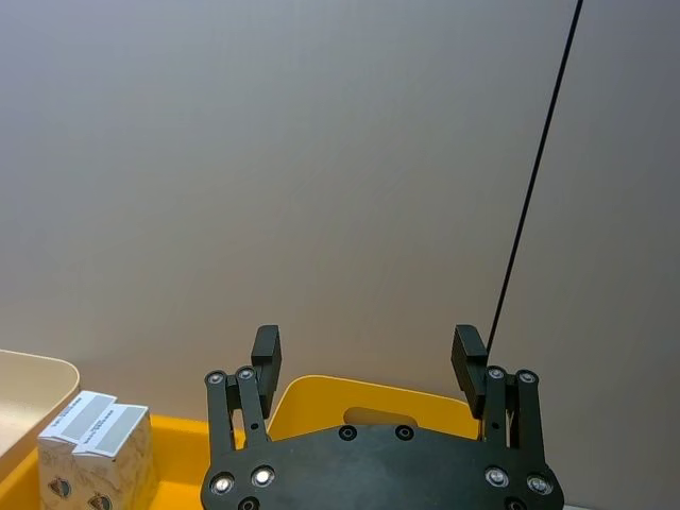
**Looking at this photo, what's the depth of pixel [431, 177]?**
0.373m

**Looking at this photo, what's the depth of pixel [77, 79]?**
0.372m

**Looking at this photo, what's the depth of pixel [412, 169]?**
0.373m

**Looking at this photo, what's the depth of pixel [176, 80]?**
0.366m

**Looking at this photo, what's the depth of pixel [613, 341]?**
0.406m

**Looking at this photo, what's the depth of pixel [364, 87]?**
0.355m

